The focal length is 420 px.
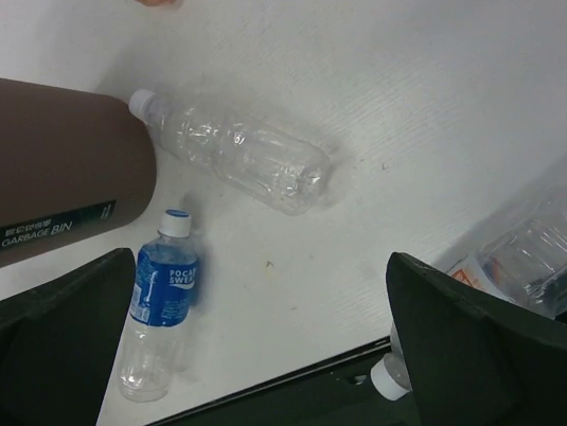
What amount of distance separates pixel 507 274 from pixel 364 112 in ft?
0.534

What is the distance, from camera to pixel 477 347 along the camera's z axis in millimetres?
87

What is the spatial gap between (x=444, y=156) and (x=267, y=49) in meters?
0.181

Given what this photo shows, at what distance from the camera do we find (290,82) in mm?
370

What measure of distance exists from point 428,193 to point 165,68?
0.952ft

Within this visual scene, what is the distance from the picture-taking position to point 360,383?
395 mm

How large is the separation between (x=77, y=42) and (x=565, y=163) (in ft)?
1.659

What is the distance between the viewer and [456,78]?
313mm

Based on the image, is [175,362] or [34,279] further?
[34,279]

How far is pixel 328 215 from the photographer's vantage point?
37.8 centimetres

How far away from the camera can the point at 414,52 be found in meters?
0.322

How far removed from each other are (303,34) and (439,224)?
196 millimetres

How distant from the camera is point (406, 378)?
32.3 cm

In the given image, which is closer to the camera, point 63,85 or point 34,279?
point 63,85

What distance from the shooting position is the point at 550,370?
0.066 m

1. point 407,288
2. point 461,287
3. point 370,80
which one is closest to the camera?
point 461,287

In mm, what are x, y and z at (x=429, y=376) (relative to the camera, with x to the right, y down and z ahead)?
(39, 43, 112)

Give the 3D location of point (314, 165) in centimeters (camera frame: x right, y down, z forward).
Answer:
(2.7, -4.2, 37.5)

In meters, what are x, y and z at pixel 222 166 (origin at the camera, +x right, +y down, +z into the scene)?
(-0.062, -0.047, 0.420)

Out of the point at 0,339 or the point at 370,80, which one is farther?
the point at 370,80

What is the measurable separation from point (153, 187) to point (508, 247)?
351mm

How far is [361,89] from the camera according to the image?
34.4cm

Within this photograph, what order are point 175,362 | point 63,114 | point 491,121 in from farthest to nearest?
point 175,362, point 63,114, point 491,121
